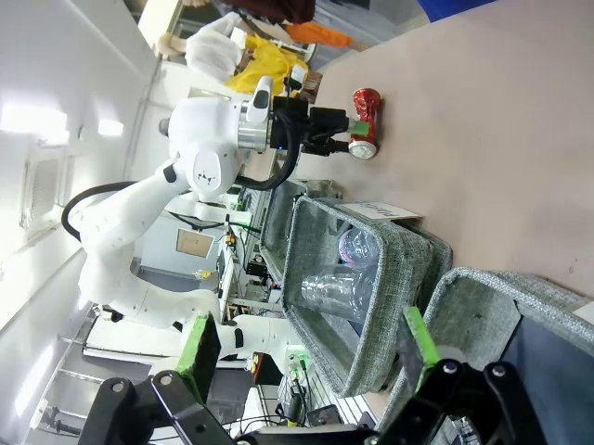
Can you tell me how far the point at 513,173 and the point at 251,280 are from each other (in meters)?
2.517

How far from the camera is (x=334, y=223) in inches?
24.22

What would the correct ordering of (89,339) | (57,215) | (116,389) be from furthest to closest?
(89,339) → (57,215) → (116,389)

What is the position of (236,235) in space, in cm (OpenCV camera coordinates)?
(-48.3, 5.2, 260.0)

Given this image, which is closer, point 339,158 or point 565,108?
point 565,108

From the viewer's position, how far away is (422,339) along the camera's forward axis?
120 mm

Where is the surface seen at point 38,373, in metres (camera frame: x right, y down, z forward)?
(-2.489, 1.380, 2.337)

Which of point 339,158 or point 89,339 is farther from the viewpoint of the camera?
point 89,339

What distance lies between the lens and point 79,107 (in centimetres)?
270.2

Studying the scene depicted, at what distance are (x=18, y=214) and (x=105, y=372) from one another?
2.031m

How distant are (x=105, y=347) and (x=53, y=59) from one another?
2.989m

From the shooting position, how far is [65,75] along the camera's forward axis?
2239 millimetres

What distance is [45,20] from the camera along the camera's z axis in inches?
64.00

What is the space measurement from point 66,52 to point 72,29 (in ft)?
0.712

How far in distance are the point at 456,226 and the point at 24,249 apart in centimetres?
295.7

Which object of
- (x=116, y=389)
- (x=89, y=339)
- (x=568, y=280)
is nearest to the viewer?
(x=116, y=389)

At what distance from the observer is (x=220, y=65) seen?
6.969 feet

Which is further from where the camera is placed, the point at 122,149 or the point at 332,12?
the point at 122,149

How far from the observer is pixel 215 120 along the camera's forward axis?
20.40 inches

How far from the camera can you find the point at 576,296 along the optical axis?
0.192 meters

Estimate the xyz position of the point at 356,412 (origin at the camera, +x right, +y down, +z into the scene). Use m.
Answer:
(0.138, 0.432, 0.710)

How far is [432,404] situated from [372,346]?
0.944 ft

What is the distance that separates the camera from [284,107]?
0.524 metres
